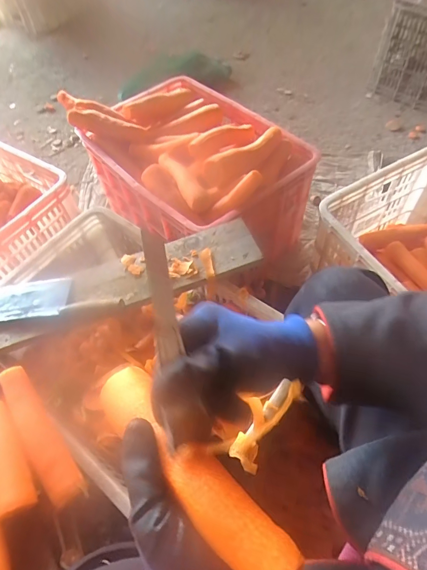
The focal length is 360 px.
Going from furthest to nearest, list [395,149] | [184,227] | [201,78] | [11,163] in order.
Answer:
[201,78]
[395,149]
[11,163]
[184,227]

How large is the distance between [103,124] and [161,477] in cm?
80.9

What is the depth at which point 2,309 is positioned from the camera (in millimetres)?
596

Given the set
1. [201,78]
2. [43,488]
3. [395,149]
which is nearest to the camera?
[43,488]

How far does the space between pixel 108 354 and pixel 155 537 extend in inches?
19.03

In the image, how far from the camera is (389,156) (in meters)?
1.19

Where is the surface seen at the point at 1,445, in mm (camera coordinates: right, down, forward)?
(-274, 208, 468)

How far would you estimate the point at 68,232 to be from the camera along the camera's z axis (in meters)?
0.70

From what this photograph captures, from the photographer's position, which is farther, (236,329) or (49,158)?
(49,158)

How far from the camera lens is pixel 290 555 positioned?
8.38 inches

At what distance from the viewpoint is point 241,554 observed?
214 mm

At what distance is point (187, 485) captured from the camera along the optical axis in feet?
0.79

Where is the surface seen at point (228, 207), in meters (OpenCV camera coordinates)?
(0.029, -0.150, 0.704)

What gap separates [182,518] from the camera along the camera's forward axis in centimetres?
23.8

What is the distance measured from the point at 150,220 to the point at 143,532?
0.70 meters

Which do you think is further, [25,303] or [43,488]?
[25,303]

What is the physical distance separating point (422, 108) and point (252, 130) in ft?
2.75

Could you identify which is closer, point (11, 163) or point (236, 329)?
point (236, 329)

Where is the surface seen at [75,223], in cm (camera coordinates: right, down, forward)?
(-26.9, -11.9, 70.4)

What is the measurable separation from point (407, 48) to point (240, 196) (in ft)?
3.49

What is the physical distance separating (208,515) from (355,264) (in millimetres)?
548

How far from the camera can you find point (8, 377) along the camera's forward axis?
0.52 meters

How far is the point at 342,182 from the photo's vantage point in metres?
1.16
